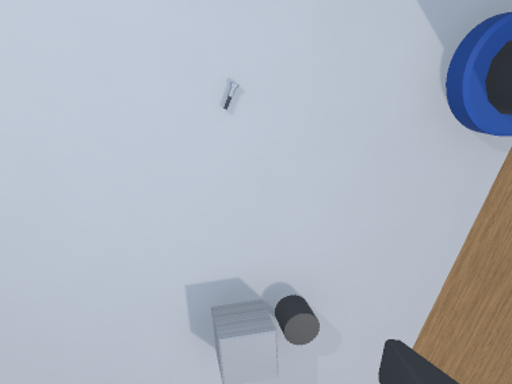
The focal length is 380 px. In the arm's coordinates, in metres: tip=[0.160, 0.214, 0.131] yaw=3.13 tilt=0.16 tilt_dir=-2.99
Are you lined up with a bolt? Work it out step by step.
Bolt: pixel (230, 94)
Spot straight below the gripper: (160, 149)
Error right in the picture ≈ 0.050 m
Error up in the picture ≈ 0.042 m
Picture right, in the arm's axes = (cos(yaw), sin(yaw)) = (cos(3.13), sin(3.13)) = (-1.000, 0.012)
Picture up, in the arm's axes = (-sin(yaw), cos(yaw)) = (-0.012, -1.000)
Move = error right × picture right + error up × picture up = 0.050 × (-1.000, 0.012) + 0.042 × (-0.012, -1.000) = (-0.051, -0.041) m
Target = tip + move = (0.160, 0.214) + (-0.051, -0.041) = (0.109, 0.173) m
Length of the move = √((-0.051)² + (-0.041)²) = 0.065 m
Lined up (within 0.02 m)? 0.065 ≥ 0.02, so no
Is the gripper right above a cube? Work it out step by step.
Cube: pixel (245, 342)
Spot straight below the gripper: (160, 149)
Error right in the picture ≈ 0.063 m
Error up in the picture ≈ -0.135 m
Picture right, in the arm's axes = (cos(yaw), sin(yaw)) = (cos(3.13), sin(3.13)) = (-1.000, 0.012)
Picture up, in the arm's axes = (-sin(yaw), cos(yaw)) = (-0.012, -1.000)
Move = error right × picture right + error up × picture up = 0.063 × (-1.000, 0.012) + (-0.135) × (-0.012, -1.000) = (-0.061, 0.136) m
Target = tip + move = (0.160, 0.214) + (-0.061, 0.136) = (0.099, 0.350) m
Length of the move = √((-0.061)² + 0.136²) = 0.149 m
Lined up (within 0.02 m)? 0.149 ≥ 0.02, so no
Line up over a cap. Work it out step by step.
Cap: pixel (297, 320)
Spot straight below the gripper: (160, 149)
Error right in the picture ≈ 0.109 m
Error up in the picture ≈ -0.132 m
Picture right, in the arm's axes = (cos(yaw), sin(yaw)) = (cos(3.13), sin(3.13)) = (-1.000, 0.012)
Picture up, in the arm's axes = (-sin(yaw), cos(yaw)) = (-0.012, -1.000)
Move = error right × picture right + error up × picture up = 0.109 × (-1.000, 0.012) + (-0.132) × (-0.012, -1.000) = (-0.107, 0.133) m
Target = tip + move = (0.160, 0.214) + (-0.107, 0.133) = (0.053, 0.347) m
Length of the move = √((-0.107)² + 0.133²) = 0.171 m
Lined up to begin with (within 0.02 m)? 0.171 ≥ 0.02, so no
